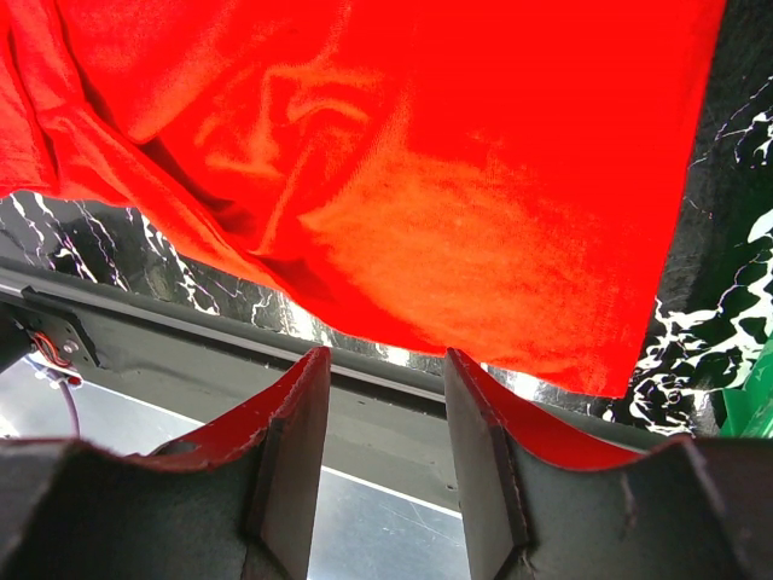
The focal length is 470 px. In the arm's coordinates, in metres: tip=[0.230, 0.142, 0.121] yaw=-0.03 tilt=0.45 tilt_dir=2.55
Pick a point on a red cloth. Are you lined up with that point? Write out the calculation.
Red cloth: pixel (449, 174)
Going straight down, the gripper lands at: (472, 209)
Error right in the image ≈ -0.012 m
Error up in the image ≈ 0.017 m
Image right, in the arm's axes = (cos(yaw), sin(yaw)) = (cos(-0.03), sin(-0.03)) = (1.000, -0.030)
Image up, in the arm's axes = (-sin(yaw), cos(yaw)) = (0.030, 1.000)
Move = error right · image right + error up · image up = -0.012 · (1.000, -0.030) + 0.017 · (0.030, 1.000) = (-0.011, 0.017) m
Target = tip + move = (0.230, 0.142) + (-0.011, 0.017) = (0.219, 0.159) m
Length of the move = √((-0.011)² + 0.017²) = 0.02025 m
Lined up (within 0.02 m)? 0.02025 ≥ 0.02, so no
